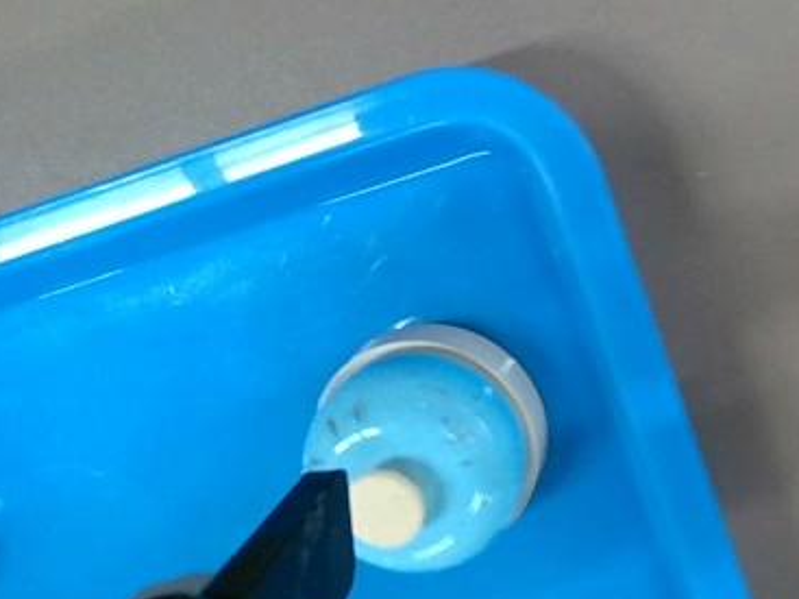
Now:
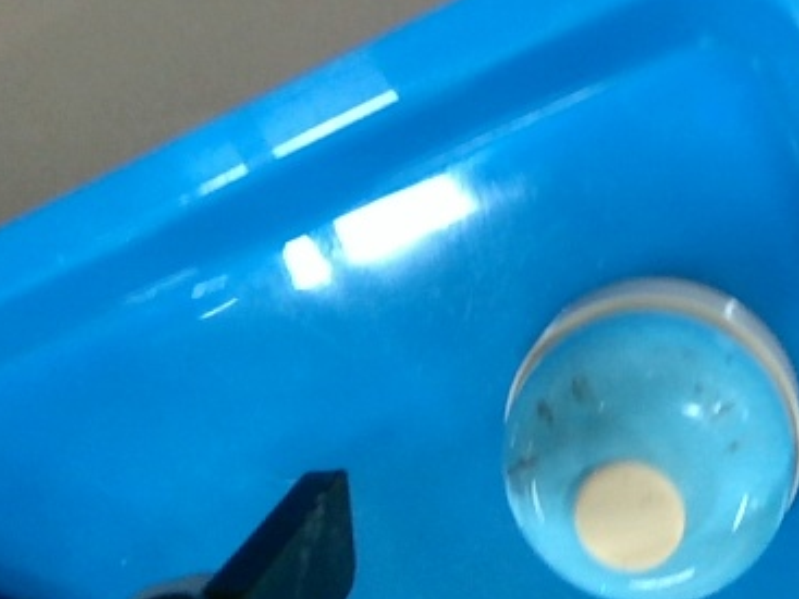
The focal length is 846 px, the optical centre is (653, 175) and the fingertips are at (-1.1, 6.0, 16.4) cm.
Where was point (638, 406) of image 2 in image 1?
[399, 428]
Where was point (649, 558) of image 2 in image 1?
[396, 540]
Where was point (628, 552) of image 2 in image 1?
[383, 535]
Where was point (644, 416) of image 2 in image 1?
[403, 436]
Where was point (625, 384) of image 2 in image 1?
[392, 411]
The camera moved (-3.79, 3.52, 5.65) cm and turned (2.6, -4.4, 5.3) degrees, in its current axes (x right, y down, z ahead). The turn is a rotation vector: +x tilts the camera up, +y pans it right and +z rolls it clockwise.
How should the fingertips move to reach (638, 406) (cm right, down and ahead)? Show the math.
In image 1: (399, 428)
Lens distortion: small
With the camera's turn undone = (399, 428) rotated by (-2.6, 4.4, -5.3) degrees = (491, 485)
Parallax in x = 491 - 638 = -147 px
Pixels from centre = 491 - 653 = -162 px
Depth = (focal length * move right - pixels from centre * move ahead) / parallax = (846 * (-3.79) - (-162) * 5.65) / (-147) = (-3206.34 - (-915.3)) / (-147) = -2291.04 / (-147) = 15.6 cm
Right of the camera = (x - centre x) * depth / focal length = (638 - 653) * 15.6 / 846 = -0.3 cm
Down from the camera = (y - centre y) * depth / focal length = (406 - 175) * 15.6 / 846 = 4.3 cm
From the fingertips = (right, down, depth) - fingertips = (-0.3, 4.3, 15.6) - (-1.1, 6.0, 16.4) = (0.8, -1.7, -0.8) cm
Would closing now pinch that exact spot? maybe
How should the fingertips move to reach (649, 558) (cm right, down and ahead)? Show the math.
In image 1: (396, 540)
Lens distortion: small
With the camera's turn undone = (396, 540) rotated by (-2.6, 4.4, -5.3) degrees = (497, 599)
Parallax in x = 497 - 649 = -152 px
Pixels from centre = 497 - 653 = -156 px
Depth = (focal length * move right - pixels from centre * move ahead) / parallax = (846 * (-3.79) - (-156) * 5.65) / (-152) = (-3206.34 - (-881.4)) / (-152) = -2324.94 / (-152) = 15.3 cm
Right of the camera = (x - centre x) * depth / focal length = (649 - 653) * 15.3 / 846 = -0.1 cm
Down from the camera = (y - centre y) * depth / focal length = (558 - 175) * 15.3 / 846 = 6.9 cm
From the fingertips = (right, down, depth) - fingertips = (-0.1, 6.9, 15.3) - (-1.1, 6.0, 16.4) = (1.0, 0.9, -1.1) cm
Would closing now pinch that exact spot? yes
